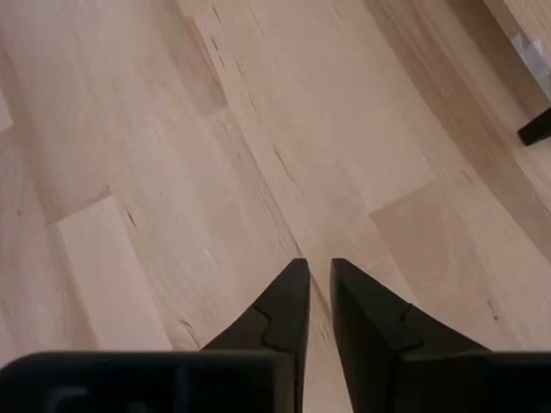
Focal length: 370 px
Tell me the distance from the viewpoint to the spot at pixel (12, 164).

Approx. 0.25 m.

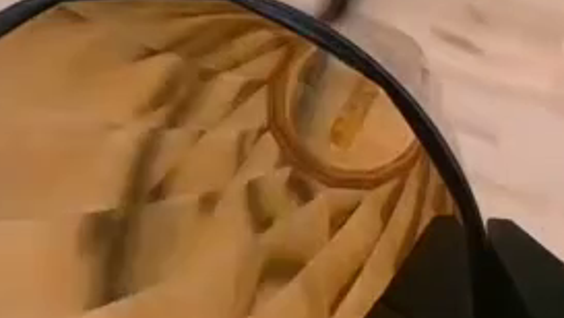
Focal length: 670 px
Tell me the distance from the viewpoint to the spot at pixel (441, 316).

Approx. 0.07 m.

